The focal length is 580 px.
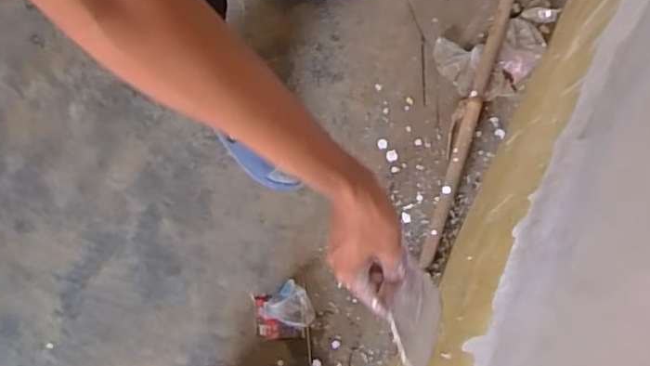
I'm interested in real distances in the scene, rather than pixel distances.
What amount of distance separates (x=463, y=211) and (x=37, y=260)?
2.951 feet

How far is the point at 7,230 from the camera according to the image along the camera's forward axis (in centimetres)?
122.6

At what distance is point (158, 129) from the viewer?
1.294m

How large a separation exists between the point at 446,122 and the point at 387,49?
8.58 inches

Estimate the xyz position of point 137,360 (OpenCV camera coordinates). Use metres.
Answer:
(-0.378, 0.359, 1.170)

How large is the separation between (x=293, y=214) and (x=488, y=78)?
1.713 feet

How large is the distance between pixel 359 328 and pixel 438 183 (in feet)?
1.142

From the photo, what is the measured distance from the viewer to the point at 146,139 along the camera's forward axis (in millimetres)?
1285

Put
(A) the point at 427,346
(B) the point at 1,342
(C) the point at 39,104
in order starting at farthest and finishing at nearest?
(C) the point at 39,104
(B) the point at 1,342
(A) the point at 427,346

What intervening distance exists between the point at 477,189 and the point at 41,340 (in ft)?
3.175

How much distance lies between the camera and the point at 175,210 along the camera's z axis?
1233mm

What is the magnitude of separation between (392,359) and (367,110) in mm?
534

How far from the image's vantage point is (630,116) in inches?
21.22

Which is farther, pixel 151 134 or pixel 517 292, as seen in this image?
pixel 151 134

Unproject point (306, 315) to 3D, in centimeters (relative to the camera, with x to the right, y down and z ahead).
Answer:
(-3.7, 27.1, 117.9)

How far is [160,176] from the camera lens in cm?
124.4

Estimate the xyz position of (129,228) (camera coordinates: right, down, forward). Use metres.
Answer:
(-0.414, 0.097, 1.228)

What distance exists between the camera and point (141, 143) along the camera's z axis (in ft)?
4.195

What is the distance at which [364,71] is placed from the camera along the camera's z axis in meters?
1.302

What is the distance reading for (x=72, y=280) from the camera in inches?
47.21

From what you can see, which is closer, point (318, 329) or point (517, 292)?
point (517, 292)

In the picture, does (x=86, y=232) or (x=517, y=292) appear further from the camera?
(x=86, y=232)

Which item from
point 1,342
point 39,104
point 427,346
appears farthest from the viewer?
point 39,104
